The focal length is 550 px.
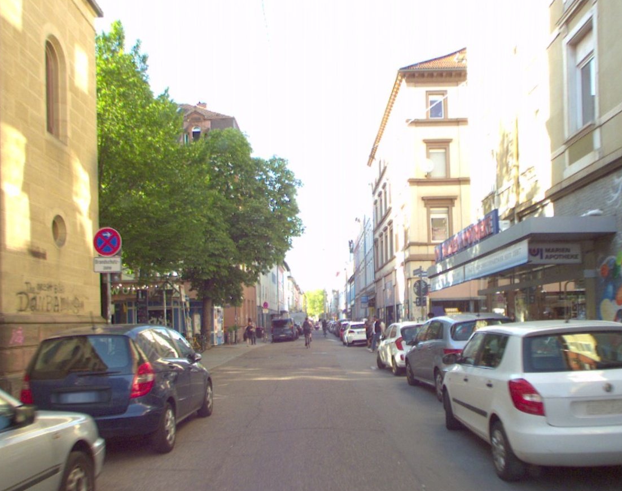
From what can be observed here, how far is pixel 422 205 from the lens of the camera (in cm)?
3318

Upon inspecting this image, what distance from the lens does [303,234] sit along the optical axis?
32.9 m

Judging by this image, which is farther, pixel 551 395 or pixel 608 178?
pixel 608 178

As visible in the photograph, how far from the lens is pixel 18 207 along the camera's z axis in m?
11.8

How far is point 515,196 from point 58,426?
45.9ft

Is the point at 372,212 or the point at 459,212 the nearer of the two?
the point at 459,212

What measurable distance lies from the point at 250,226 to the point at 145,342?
21.9 metres

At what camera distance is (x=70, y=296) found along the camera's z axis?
45.6 ft

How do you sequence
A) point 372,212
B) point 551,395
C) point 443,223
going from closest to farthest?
point 551,395 → point 443,223 → point 372,212

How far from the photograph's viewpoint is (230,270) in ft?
104

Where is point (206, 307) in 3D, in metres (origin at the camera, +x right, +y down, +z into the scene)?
(-6.11, 3.72, 31.92)

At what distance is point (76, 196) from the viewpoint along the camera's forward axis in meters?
14.8

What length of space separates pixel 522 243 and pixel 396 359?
5270mm

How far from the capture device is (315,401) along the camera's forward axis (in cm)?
997

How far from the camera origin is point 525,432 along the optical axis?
465 centimetres

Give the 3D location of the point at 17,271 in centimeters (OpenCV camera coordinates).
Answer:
(-617, 59, 1157)

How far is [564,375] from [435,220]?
32.0m

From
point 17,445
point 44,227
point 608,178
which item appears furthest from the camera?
point 44,227

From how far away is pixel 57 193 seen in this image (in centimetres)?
1366

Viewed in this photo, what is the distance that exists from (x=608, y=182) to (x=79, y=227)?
12.6 m

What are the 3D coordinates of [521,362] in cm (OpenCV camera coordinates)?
(192, 107, 489)

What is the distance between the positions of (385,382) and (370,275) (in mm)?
45268

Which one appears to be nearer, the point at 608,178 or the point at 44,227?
the point at 608,178
